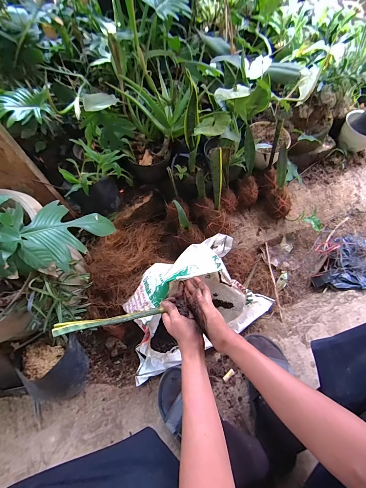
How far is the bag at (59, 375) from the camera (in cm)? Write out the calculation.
Endpoints: (21, 381), (88, 359)
True size: about 16.9 cm
Size in pixels = sqrt((88 - 21)^2 + (381 - 359)^2) = 71 px
Focal length: about 240 px
Depth = focal length * true size / size in pixels = 240 * 16.9 / 71 = 57.1 cm
